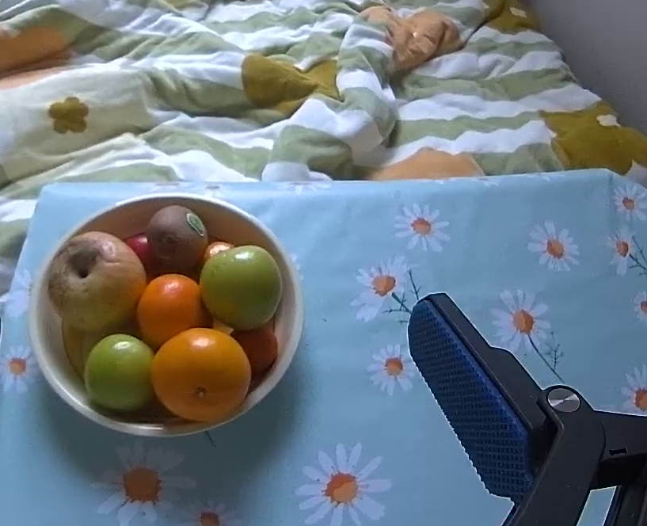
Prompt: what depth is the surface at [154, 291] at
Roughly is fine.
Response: 12 inches

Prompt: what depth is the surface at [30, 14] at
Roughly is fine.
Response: 27 inches

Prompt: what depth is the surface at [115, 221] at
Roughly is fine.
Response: 15 inches

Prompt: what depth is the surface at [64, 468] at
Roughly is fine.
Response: 11 inches

